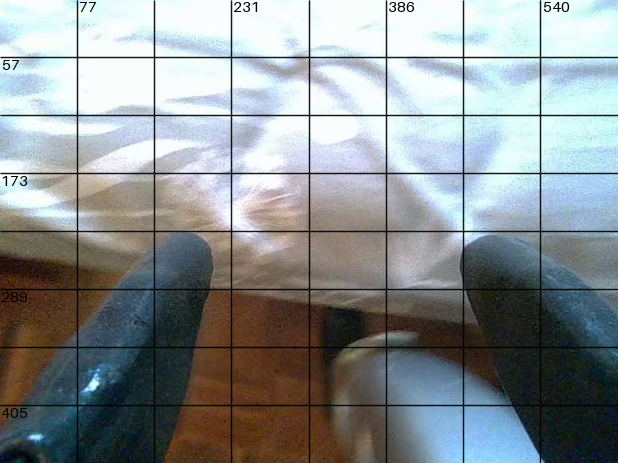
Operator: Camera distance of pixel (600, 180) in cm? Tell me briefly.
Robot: About 21.9 cm.
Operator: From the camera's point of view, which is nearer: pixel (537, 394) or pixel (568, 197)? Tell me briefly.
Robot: It looks like pixel (537, 394) is nearer.
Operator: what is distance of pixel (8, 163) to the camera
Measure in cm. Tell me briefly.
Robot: About 23.0 cm.
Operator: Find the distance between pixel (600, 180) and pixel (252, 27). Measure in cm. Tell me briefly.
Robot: 22.3 cm or so.
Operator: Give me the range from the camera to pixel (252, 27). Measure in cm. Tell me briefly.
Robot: Close to 22.9 cm.
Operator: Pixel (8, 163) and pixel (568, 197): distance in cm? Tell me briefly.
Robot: They're about 33.2 cm apart.
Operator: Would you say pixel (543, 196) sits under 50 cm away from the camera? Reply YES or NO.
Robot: YES
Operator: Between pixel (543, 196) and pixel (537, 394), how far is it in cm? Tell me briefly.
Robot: It's about 18.3 cm.
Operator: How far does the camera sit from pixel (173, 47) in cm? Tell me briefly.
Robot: 22.8 cm, roughly.
